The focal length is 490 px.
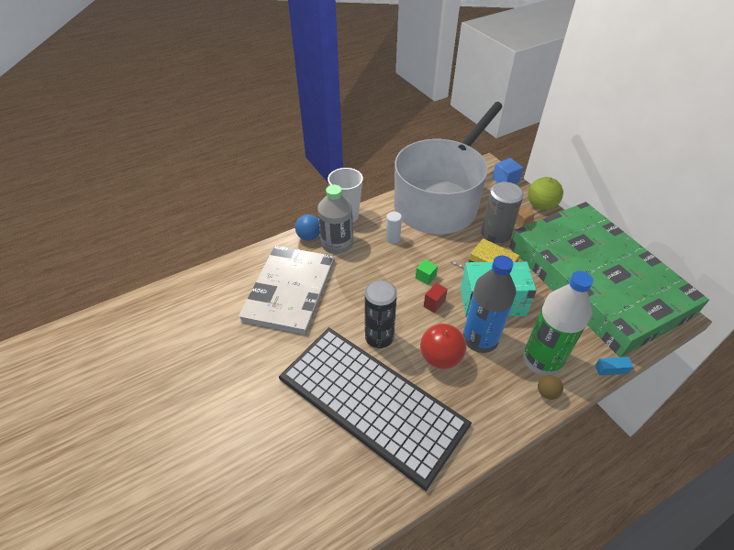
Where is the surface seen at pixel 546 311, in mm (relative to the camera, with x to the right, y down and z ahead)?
(278, 56, 759)

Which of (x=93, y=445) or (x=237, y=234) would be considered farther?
(x=237, y=234)

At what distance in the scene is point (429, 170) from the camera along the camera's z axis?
1.186 meters

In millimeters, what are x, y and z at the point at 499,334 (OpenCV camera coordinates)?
(229, 102, 847)

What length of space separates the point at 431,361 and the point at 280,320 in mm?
289

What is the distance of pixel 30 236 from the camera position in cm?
211.1

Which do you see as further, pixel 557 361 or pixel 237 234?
pixel 237 234

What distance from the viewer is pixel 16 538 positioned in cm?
67.9

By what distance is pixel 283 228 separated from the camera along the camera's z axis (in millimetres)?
2143

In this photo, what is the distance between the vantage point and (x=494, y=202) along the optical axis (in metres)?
0.990

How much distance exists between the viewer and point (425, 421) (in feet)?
2.551

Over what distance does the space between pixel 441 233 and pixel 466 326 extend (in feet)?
0.924

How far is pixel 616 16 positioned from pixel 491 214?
0.505 metres

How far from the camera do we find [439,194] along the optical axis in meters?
0.998

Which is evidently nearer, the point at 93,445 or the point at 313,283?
the point at 93,445

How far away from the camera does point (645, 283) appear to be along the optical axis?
36.05 inches

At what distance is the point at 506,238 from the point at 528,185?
0.224 meters
